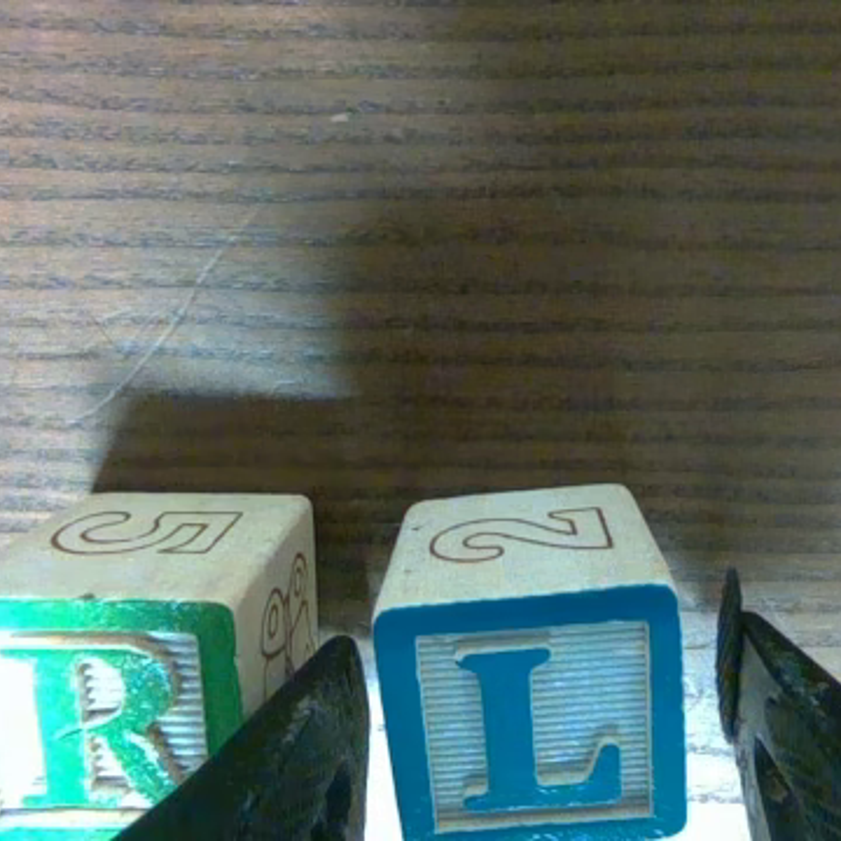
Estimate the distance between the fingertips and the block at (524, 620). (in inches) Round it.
1 inch away.
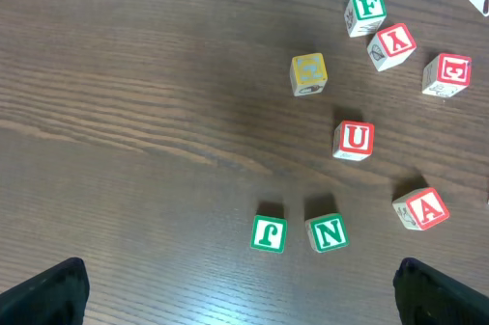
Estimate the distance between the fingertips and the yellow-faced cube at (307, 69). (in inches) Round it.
10 inches away.
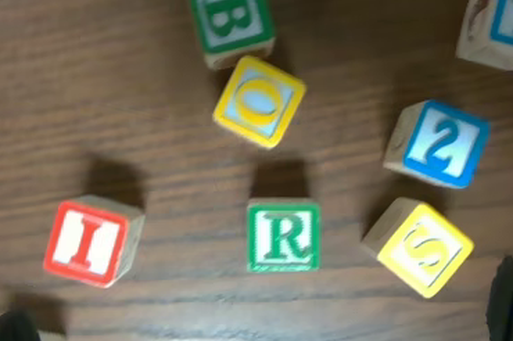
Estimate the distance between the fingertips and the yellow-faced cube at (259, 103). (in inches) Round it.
4 inches away.
